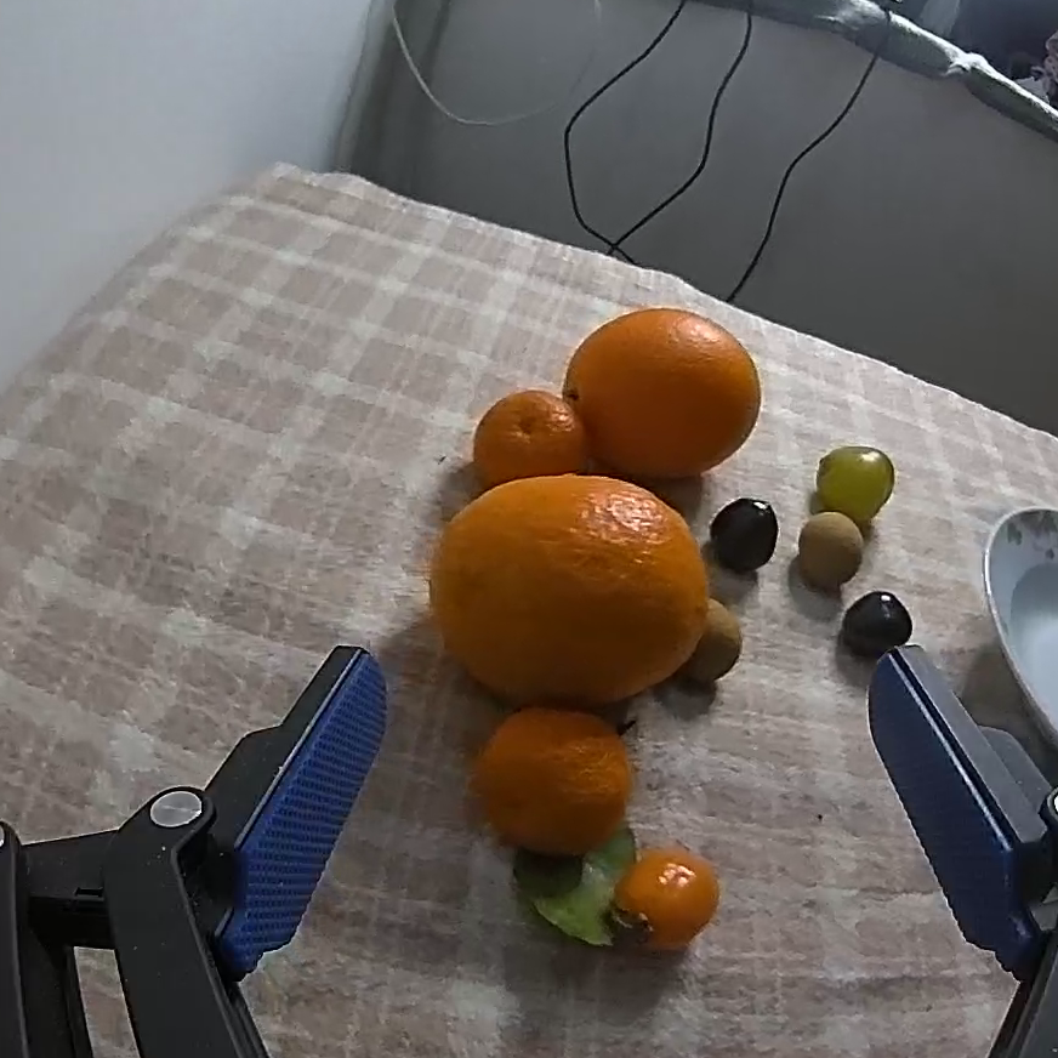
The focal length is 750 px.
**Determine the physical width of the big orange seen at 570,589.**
I'd estimate 68 millimeters.

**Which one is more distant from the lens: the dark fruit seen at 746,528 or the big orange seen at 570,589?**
The dark fruit lies farther out.

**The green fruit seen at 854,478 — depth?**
302 millimeters.

